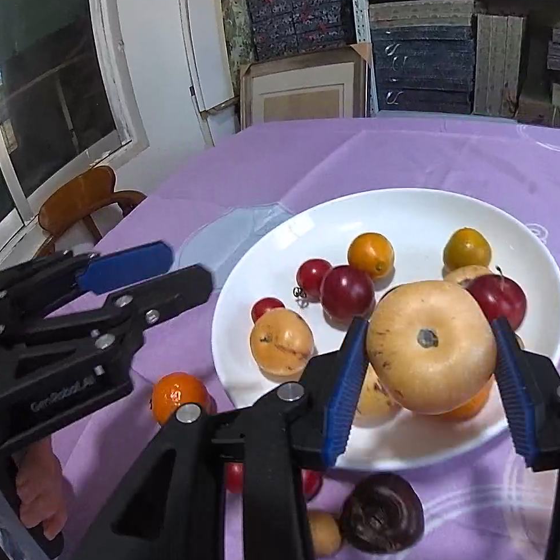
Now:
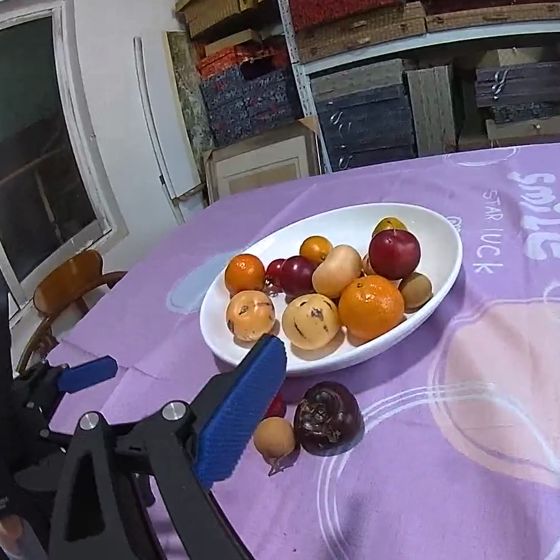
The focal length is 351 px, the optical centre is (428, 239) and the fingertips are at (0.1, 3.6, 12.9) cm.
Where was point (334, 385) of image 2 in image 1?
[396, 482]
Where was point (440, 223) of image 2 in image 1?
[538, 249]
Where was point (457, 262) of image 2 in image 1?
out of view
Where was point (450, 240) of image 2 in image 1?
[552, 281]
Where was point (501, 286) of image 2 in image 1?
out of view
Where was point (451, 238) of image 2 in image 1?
[552, 280]
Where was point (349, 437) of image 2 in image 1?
[408, 543]
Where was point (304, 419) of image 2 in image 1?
[356, 524]
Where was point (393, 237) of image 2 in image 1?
[499, 293]
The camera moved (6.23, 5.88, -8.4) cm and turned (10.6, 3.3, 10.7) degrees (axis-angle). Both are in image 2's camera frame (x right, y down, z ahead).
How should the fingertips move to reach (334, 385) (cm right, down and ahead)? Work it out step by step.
Match in image 1: (396, 482)
Lens distortion: too large to triangulate
Depth ≈ 20.6 cm
Right of the camera ≈ -6.1 cm
Down from the camera ≈ 9.4 cm
Offset = (right, down, depth) − fingertips = (-6.1, 9.4, 20.6) − (0.1, 3.6, 12.9) = (-6.2, 5.8, 7.7) cm
Between the fingers? no
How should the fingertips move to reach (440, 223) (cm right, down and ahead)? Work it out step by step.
Match in image 1: (538, 249)
Lens distortion: small
With the camera's turn undone = (538, 249) rotated by (-10.6, -3.3, -10.7) degrees = (524, 295)
Disparity in x = 524 − 440 = 84 px
Pixels from centre = 524 − 428 = 96 px
Depth = (focal length × move right − pixels from centre × move ahead) / disparity = (351 × 6.23 − 96 × (-8.4)) / 84 = (2186.73 − (-806.4)) / 84 = 2993.13 / 84 = 35.6 cm
Right of the camera = (x − centre x) × depth / focal length = (440 − 428) × 35.6 / 351 = 1.2 cm
Down from the camera = (y − centre y) × depth / focal length = (223 − 239) × 35.6 / 351 = -1.6 cm
Offset = (right, down, depth) − fingertips = (1.2, -1.6, 35.6) − (0.1, 3.6, 12.9) = (1.1, -5.2, 22.7) cm
Between the fingers? no
